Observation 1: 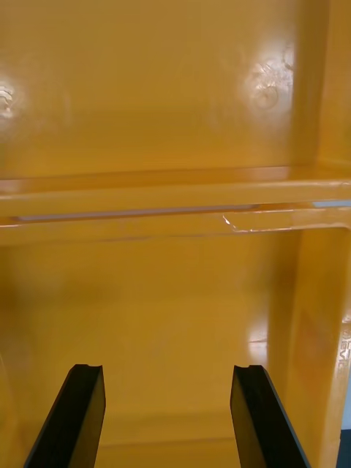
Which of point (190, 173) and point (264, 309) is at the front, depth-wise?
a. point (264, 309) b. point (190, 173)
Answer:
b
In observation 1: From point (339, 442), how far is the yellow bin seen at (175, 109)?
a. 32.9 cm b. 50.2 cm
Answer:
a
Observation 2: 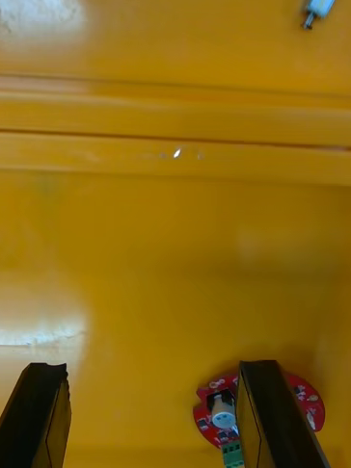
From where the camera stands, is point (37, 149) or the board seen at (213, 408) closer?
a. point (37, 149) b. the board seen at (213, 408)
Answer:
a
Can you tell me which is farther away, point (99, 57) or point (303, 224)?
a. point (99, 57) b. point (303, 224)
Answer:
b
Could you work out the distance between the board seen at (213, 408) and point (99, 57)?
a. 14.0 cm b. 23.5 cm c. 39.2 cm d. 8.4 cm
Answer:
b
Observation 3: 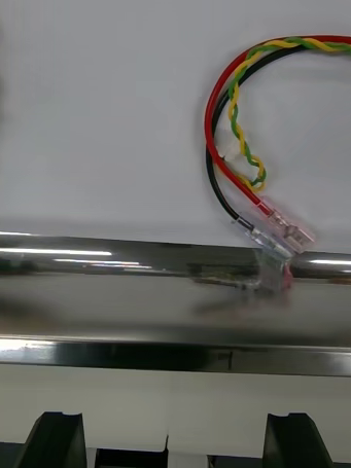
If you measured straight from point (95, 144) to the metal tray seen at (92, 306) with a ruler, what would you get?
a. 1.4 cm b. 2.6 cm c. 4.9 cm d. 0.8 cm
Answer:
c
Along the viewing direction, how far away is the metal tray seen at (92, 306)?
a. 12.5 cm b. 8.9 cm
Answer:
a
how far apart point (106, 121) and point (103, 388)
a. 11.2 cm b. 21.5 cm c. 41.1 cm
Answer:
a
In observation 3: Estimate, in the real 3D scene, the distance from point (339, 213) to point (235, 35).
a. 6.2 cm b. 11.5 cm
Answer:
a
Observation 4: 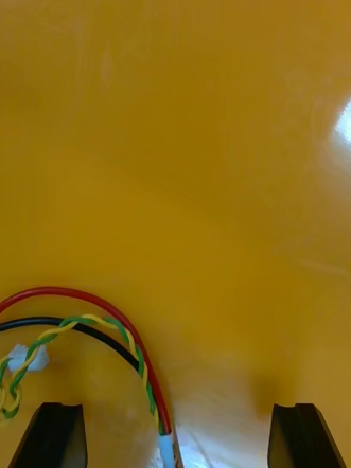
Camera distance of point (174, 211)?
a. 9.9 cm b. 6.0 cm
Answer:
a
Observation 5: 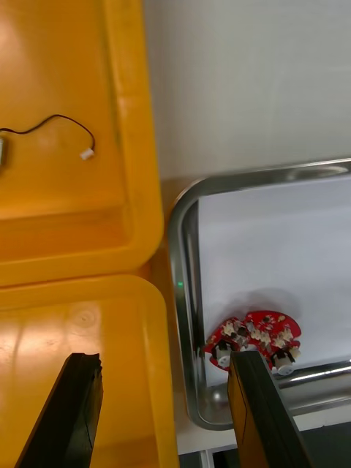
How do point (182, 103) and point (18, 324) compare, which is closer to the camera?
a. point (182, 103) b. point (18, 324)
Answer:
a
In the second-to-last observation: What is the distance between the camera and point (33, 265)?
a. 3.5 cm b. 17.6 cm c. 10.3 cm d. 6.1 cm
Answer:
c
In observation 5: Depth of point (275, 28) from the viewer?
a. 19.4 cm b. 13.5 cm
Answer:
a
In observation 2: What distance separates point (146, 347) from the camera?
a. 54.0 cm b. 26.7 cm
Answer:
b
